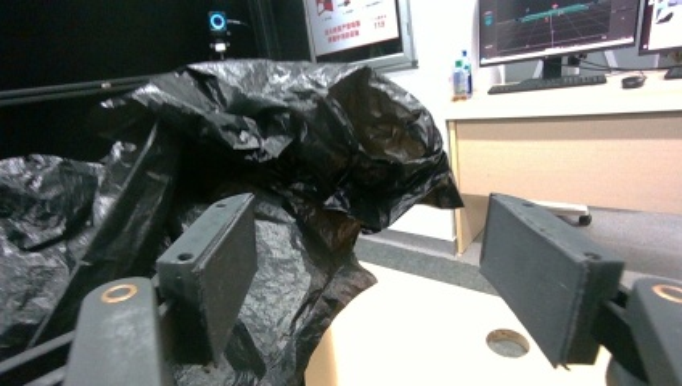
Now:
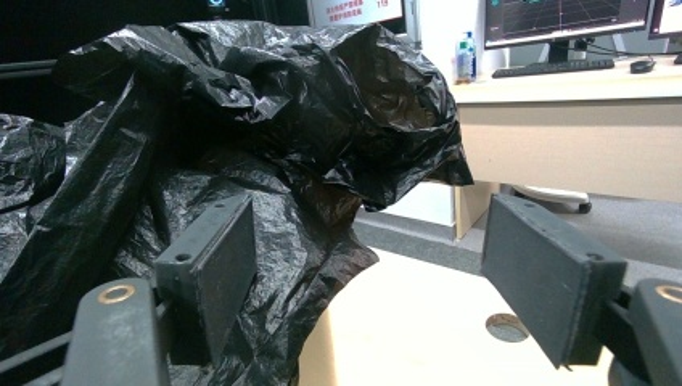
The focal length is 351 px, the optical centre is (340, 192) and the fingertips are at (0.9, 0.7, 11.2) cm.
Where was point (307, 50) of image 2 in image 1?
[305, 95]
